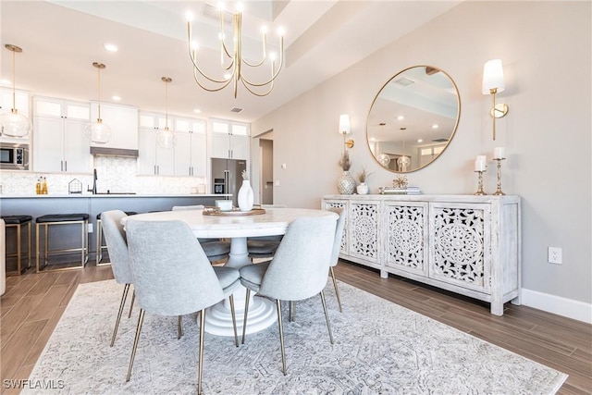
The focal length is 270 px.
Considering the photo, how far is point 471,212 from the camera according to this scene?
221 centimetres

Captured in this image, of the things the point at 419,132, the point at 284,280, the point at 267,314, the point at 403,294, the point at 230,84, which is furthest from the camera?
the point at 230,84

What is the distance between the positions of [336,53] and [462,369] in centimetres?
344

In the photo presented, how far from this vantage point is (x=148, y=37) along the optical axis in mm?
3033

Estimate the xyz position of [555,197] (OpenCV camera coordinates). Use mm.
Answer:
(1969, 0, 2051)

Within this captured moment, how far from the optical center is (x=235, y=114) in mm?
6133

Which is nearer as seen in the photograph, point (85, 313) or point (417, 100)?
point (85, 313)

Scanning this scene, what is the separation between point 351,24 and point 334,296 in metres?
2.77

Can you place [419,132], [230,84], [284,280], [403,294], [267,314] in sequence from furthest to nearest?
[230,84] → [419,132] → [403,294] → [267,314] → [284,280]

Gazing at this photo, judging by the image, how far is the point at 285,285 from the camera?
1415 millimetres

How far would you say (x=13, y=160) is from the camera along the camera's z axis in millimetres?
4625

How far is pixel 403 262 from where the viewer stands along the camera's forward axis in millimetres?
2719

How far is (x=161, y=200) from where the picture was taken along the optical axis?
430 cm

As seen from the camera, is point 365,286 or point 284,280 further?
point 365,286

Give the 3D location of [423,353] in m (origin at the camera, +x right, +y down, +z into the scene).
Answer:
(0.72, 0.88, 1.53)

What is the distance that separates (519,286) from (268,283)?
84.5 inches

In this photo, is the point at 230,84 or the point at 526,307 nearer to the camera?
the point at 526,307

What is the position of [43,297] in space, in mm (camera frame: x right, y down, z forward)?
(-2270, 900, 2434)

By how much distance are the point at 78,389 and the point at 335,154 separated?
365cm

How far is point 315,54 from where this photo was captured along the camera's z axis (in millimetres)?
3467

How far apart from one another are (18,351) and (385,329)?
223cm

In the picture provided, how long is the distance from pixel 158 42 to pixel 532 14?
3615mm

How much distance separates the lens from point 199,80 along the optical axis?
426 cm
